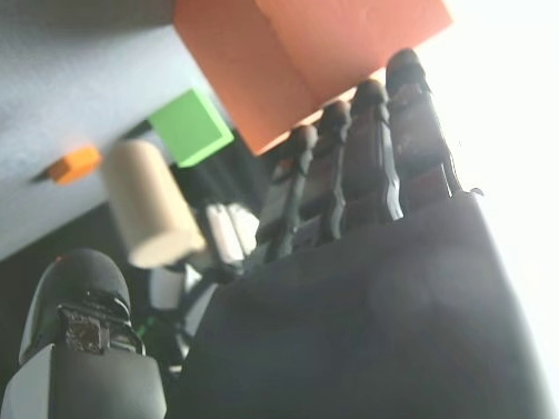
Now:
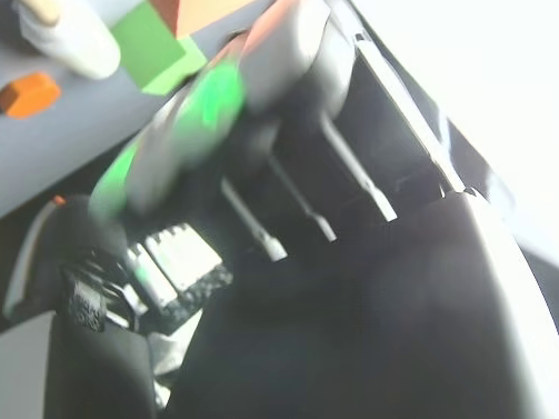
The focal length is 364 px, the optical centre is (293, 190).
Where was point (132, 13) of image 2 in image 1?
[174, 102]
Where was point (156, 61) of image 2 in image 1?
[195, 141]
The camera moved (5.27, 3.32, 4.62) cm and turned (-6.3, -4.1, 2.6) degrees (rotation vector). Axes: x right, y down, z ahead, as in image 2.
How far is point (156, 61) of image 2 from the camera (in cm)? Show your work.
Same point in image 1: (195, 141)
Lens distortion: small
Without the rotation = (195, 141) rotated by (6.3, 4.1, -2.6) degrees = (218, 105)
Parallax in x = 218 - 156 = 62 px
Pixels from centre = 218 - 293 = -75 px
Depth = (focal length * move right - pixels from centre * move ahead) / parallax = (364 * 5.27 - (-75) * 4.62) / 62 = (1918.28 - (-346.5)) / 62 = 2264.78 / 62 = 36.5 cm
